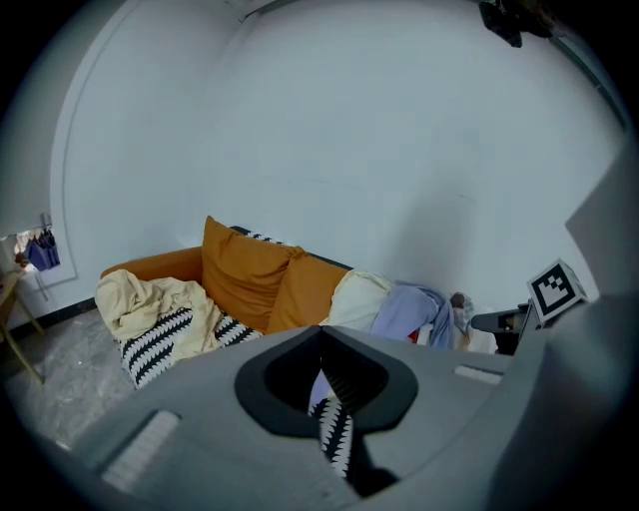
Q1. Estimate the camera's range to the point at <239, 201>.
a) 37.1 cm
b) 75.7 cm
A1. b

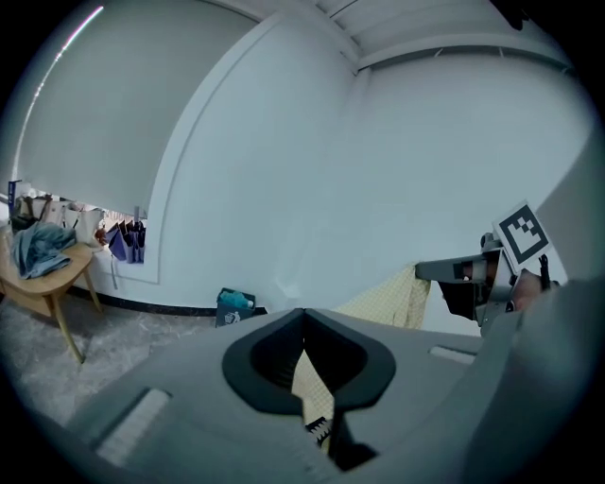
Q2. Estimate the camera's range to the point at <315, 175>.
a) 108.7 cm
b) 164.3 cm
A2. a

